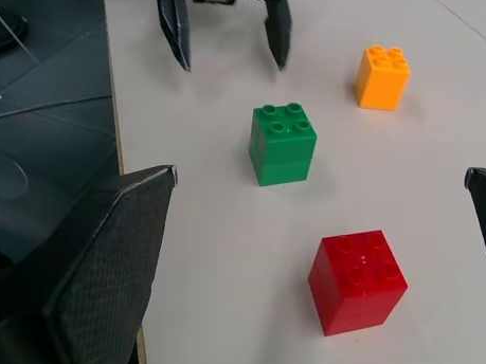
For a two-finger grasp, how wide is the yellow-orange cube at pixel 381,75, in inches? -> Approximately 1.6 inches
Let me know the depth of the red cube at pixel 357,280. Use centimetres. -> Approximately 17.7 centimetres
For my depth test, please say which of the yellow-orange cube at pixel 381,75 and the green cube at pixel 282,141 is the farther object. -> The yellow-orange cube
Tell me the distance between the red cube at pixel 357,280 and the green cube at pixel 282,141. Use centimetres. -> Approximately 9.1 centimetres
